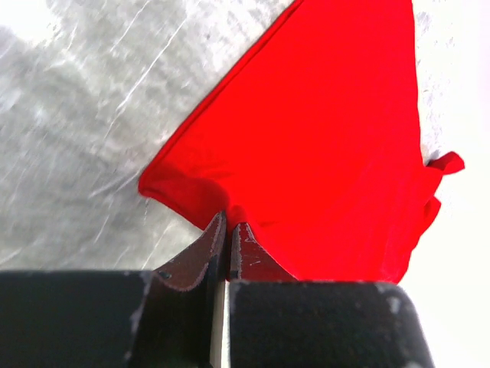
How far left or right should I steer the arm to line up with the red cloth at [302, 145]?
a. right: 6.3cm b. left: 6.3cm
a.
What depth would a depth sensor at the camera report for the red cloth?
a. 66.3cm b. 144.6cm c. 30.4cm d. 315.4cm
c.
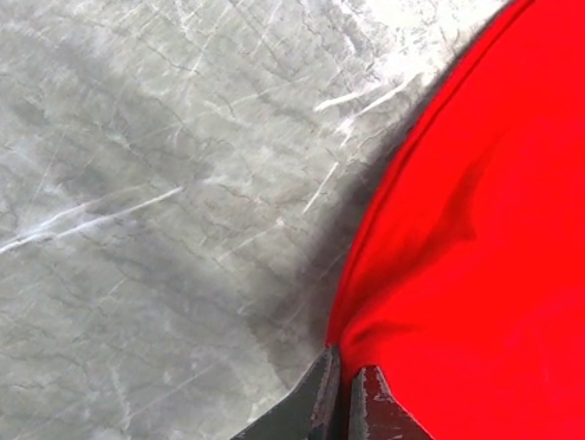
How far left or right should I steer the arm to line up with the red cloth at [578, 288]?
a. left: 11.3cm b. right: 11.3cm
b.
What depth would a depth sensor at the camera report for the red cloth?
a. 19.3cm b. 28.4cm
b.
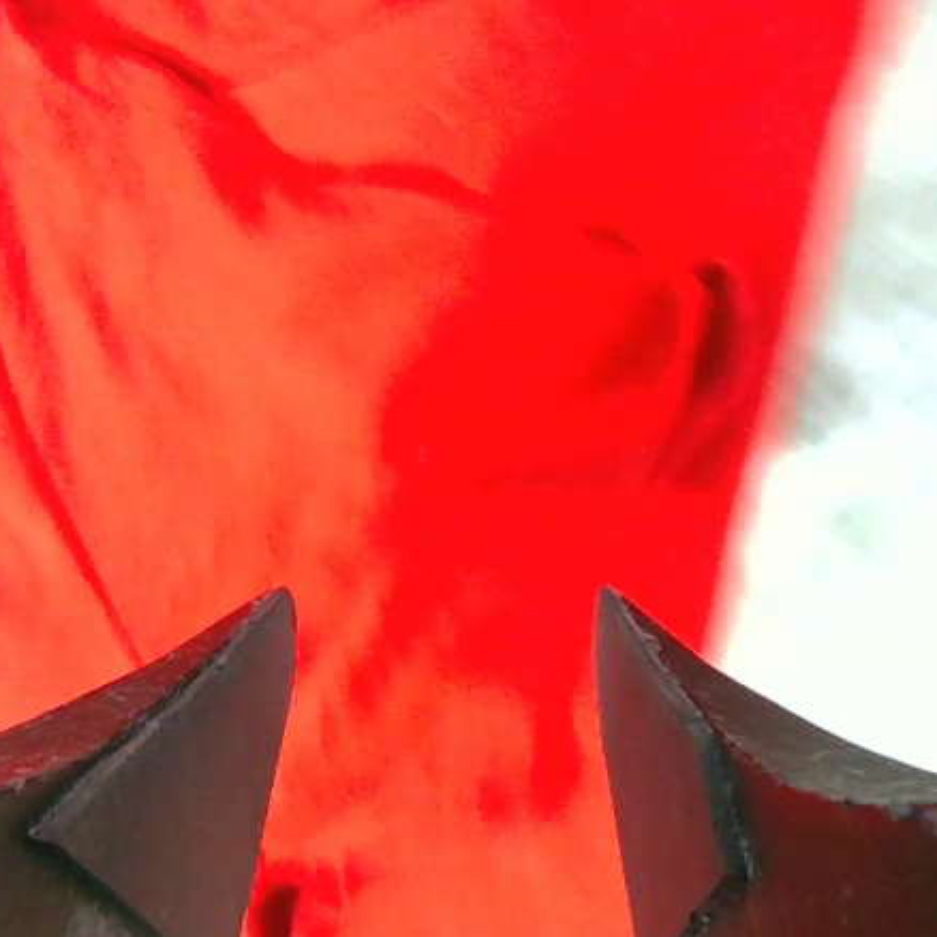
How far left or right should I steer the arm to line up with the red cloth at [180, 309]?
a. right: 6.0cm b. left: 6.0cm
b.
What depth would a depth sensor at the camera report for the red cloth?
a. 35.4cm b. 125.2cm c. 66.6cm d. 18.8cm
d.
